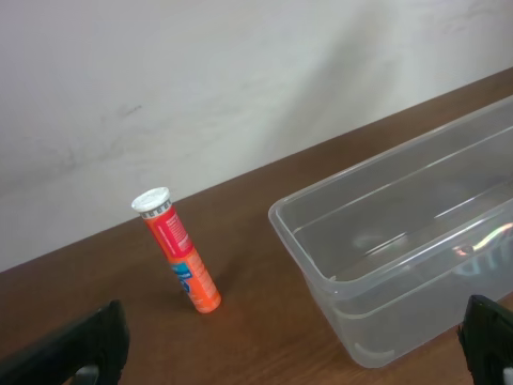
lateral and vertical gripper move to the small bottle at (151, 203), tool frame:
12 centimetres to the left, 6 centimetres down
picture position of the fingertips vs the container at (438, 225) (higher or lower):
lower
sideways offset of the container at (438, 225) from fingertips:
15 centimetres to the right
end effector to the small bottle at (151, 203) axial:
19 centimetres
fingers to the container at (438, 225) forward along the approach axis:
25 centimetres
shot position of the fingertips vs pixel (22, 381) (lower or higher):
higher
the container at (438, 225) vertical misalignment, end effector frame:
12 centimetres down
